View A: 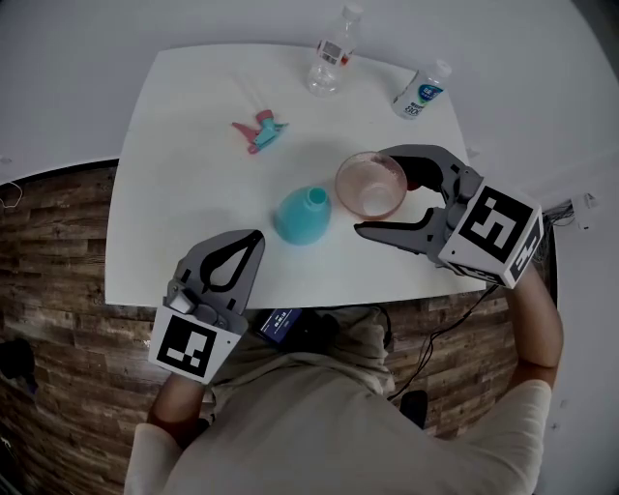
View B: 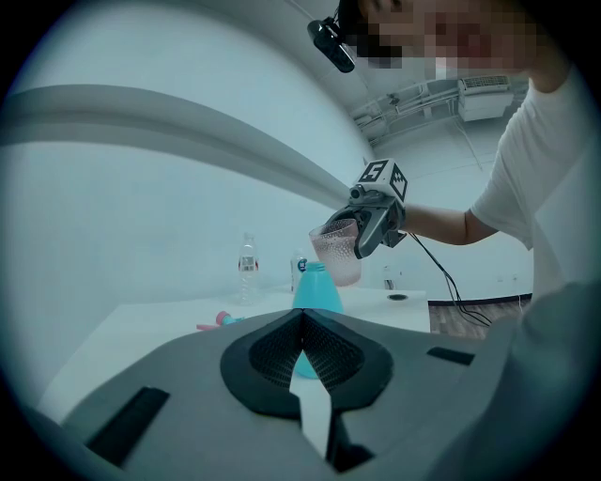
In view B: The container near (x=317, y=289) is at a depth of 16 centimeters.
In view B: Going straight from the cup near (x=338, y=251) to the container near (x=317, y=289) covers 7 centimeters.
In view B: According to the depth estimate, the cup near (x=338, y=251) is 20 centimeters from the camera.
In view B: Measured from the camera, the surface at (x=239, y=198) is 63 centimeters away.
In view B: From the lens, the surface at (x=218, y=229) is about 55 centimeters away.
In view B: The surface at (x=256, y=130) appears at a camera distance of 54 centimeters.
